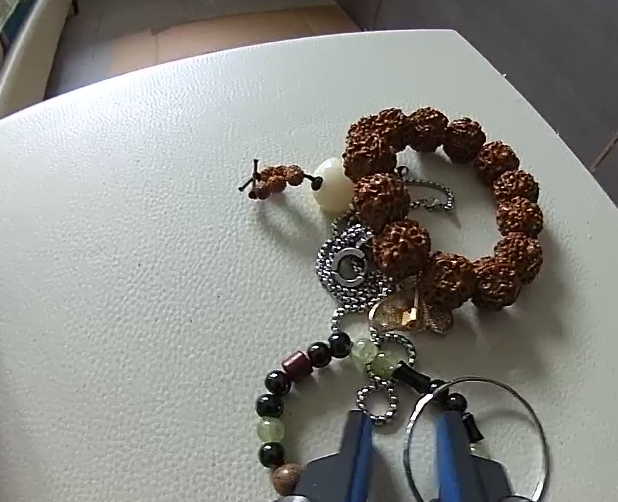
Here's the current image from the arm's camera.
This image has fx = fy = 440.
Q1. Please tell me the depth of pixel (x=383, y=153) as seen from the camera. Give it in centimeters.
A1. Looks like 14.3 cm.

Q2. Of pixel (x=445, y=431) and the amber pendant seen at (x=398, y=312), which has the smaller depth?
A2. Pretty sure it's pixel (x=445, y=431).

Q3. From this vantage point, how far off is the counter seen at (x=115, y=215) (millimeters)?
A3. Looks like 161 mm.

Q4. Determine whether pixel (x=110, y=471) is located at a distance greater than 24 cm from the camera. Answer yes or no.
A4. no

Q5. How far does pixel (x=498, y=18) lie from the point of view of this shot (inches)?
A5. The depth is 24.8 in.

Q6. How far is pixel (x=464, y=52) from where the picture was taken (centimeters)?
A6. Estimated at 24.4 cm.

